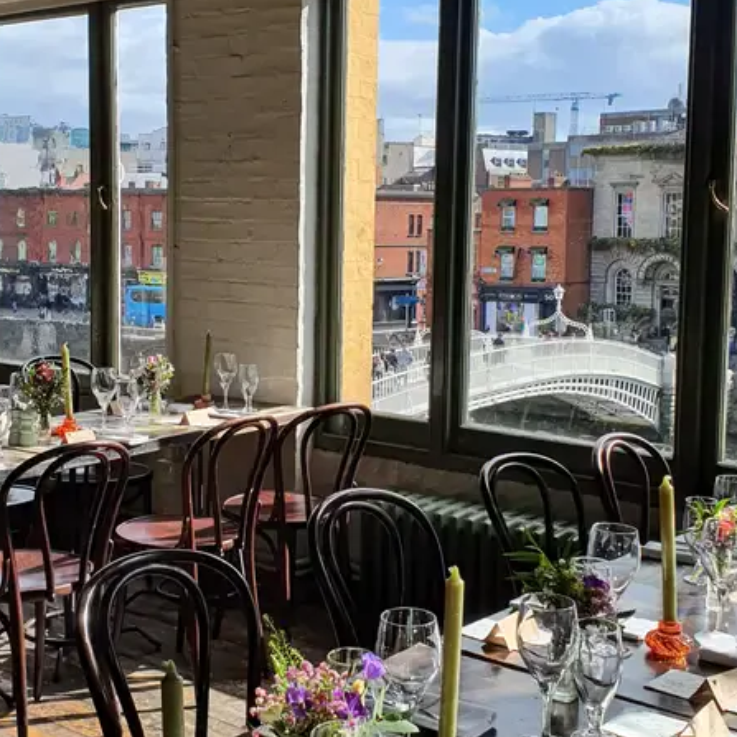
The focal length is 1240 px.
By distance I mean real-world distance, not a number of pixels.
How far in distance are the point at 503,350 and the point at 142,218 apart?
1.99 m

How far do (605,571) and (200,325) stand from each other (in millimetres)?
3410

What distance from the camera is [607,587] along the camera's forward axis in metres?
2.16

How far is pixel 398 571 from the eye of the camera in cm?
303

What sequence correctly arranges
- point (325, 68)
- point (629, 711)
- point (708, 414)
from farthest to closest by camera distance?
1. point (325, 68)
2. point (708, 414)
3. point (629, 711)

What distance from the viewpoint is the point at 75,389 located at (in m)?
5.92

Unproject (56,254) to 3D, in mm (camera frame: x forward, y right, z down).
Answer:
(6153, -1564, -570)

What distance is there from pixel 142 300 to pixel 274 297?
0.94 m

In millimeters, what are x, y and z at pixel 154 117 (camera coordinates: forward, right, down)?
(5718, -1000, -1169)

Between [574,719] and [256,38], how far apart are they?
12.4ft

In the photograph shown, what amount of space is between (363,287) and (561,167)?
102 centimetres

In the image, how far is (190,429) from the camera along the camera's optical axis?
15.2ft

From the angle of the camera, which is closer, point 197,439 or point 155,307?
point 197,439

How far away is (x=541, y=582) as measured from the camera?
2144 millimetres

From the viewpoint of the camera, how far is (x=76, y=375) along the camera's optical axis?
581 cm

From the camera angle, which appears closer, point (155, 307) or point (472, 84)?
point (472, 84)

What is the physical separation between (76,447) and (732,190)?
2285 millimetres

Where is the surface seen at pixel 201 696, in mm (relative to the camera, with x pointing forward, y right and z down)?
(2449, -327, 642)

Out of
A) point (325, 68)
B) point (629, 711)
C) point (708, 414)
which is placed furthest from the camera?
point (325, 68)

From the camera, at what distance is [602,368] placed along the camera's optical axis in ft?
14.8

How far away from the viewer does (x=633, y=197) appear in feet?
14.4

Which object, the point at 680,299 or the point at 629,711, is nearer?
the point at 629,711

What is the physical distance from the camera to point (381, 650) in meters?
1.91
